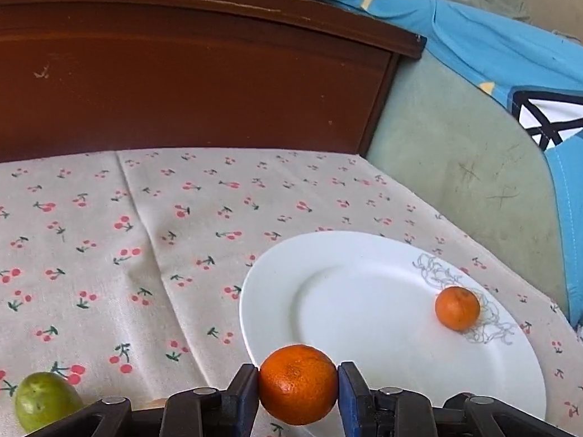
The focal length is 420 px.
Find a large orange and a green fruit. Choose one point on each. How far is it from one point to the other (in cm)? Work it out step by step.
Large orange: at (299, 379), depth ≈ 13.3 cm
Green fruit: at (44, 397), depth ≈ 13.1 cm
Offset across the image ≈ 9.7 cm
Depth offset = 13.3 − 13.1 = 0.2 cm
Distance = √(offset across the image² + depth offset²) = √(9.7² + 0.2²) = 9.7 cm
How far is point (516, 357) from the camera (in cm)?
25.4
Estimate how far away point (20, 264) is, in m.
0.212
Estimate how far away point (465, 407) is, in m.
0.092
